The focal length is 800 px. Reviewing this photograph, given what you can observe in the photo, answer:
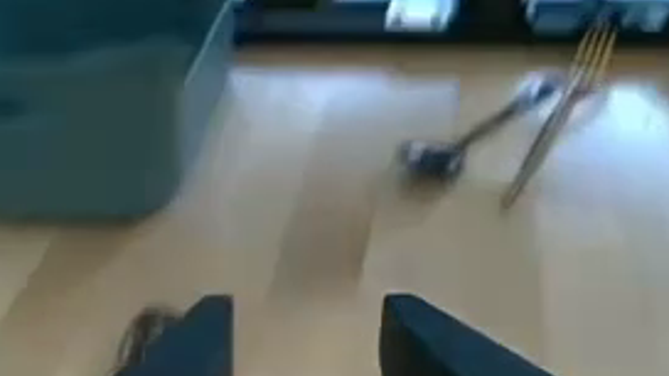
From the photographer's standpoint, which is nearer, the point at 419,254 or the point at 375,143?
the point at 419,254

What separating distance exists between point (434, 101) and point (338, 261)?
0.187m

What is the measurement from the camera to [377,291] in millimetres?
427

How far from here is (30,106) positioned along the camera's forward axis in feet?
1.366

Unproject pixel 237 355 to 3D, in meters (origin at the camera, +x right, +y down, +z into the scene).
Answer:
(-0.049, 0.083, 0.392)

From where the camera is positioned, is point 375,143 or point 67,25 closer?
point 375,143

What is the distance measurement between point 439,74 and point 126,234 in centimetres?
27.8

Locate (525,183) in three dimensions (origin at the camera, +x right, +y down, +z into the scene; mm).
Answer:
(113, -3, 503)

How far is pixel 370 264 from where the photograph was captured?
44.6 centimetres

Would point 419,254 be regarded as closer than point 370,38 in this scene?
Yes

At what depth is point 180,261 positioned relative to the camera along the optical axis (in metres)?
0.449

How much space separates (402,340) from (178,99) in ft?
1.222

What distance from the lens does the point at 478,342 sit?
92mm

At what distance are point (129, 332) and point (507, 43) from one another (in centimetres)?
40.0

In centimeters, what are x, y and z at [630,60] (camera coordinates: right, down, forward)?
(21.8, -9.6, 62.7)

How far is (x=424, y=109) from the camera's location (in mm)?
581

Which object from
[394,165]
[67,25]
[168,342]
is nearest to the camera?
[168,342]

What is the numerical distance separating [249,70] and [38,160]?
235 mm

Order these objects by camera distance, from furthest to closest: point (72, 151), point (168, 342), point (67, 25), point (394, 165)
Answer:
point (67, 25) → point (394, 165) → point (72, 151) → point (168, 342)

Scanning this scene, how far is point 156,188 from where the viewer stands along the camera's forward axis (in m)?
0.471

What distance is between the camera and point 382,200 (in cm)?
49.4

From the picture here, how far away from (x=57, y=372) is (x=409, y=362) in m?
0.332

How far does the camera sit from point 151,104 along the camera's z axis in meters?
0.432
